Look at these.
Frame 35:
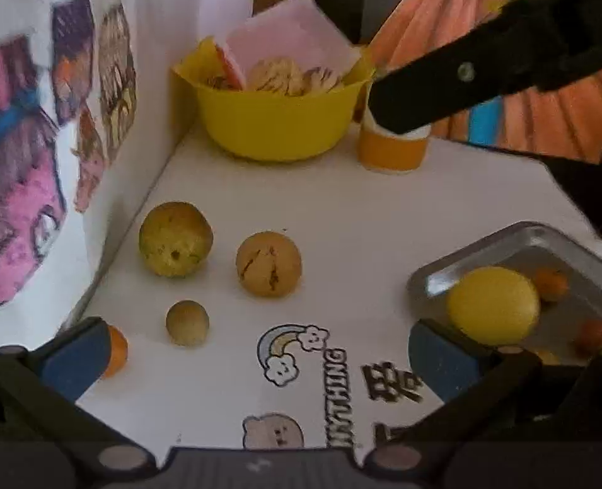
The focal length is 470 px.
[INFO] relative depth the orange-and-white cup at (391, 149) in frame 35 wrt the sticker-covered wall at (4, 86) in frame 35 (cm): 34.3
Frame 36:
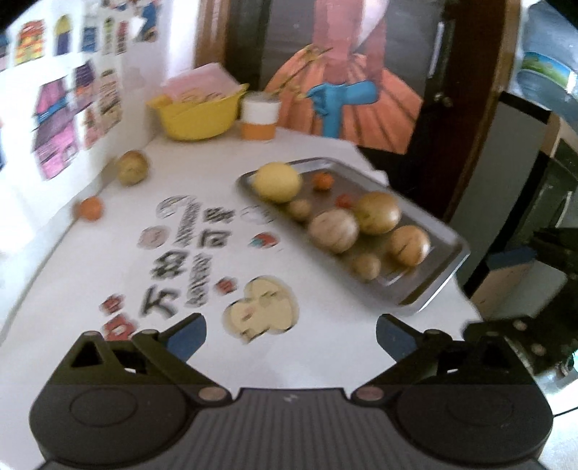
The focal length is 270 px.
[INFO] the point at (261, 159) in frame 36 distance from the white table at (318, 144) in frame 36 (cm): 18.3
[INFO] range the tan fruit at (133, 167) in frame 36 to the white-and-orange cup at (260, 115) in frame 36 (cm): 28.5
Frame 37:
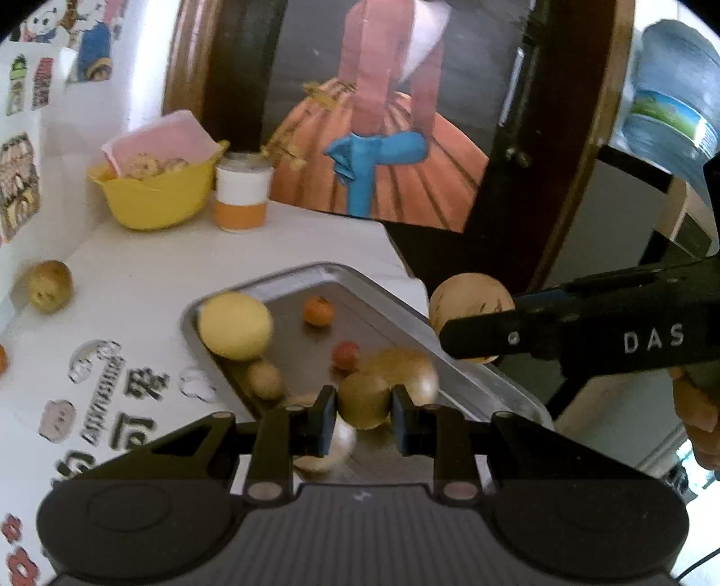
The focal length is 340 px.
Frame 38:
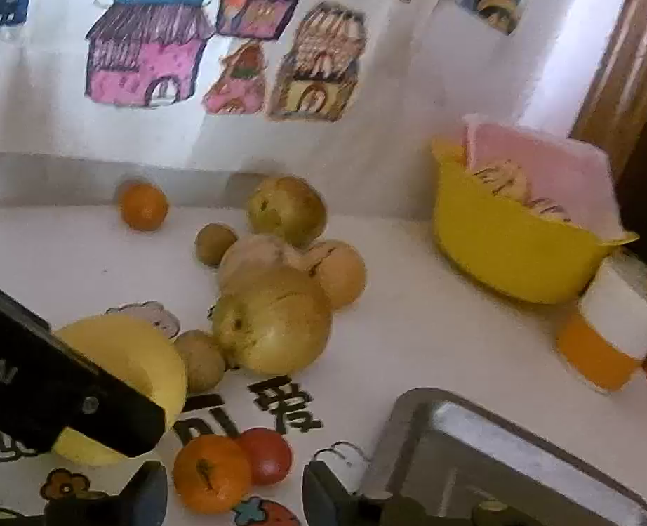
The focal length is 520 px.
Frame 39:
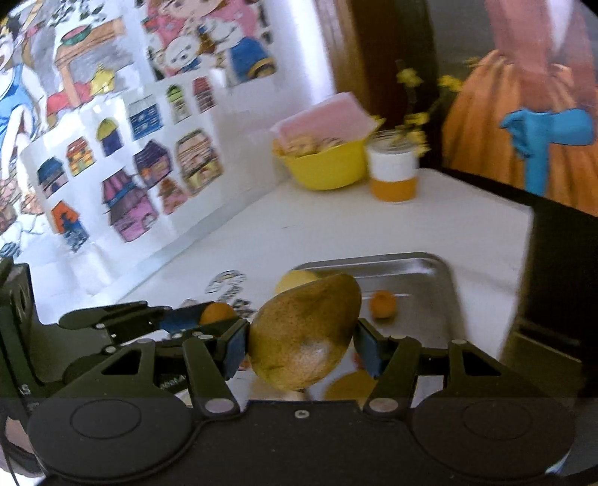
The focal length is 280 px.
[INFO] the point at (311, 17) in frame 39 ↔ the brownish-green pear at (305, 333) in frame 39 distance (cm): 61.4
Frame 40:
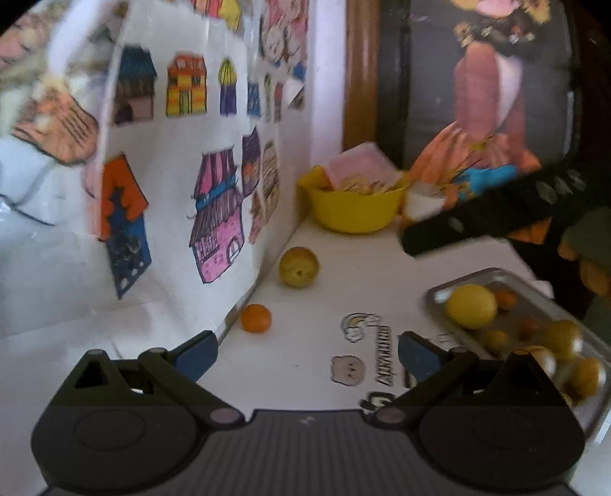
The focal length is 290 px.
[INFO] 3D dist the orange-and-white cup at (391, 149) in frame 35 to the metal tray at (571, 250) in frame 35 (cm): 21.7
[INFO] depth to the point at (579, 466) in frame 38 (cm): 27.0
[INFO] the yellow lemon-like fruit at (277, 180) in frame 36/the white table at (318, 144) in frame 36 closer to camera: yellow lemon-like fruit
